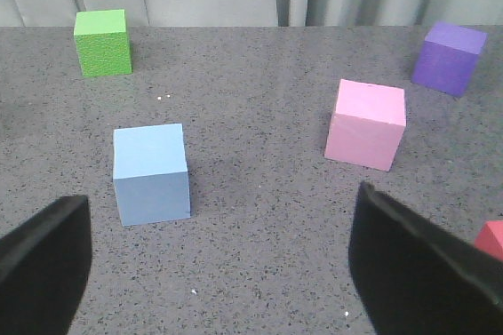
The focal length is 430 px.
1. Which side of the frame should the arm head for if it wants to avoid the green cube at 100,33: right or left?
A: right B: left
A: right
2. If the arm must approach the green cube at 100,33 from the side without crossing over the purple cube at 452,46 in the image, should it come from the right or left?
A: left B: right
A: left
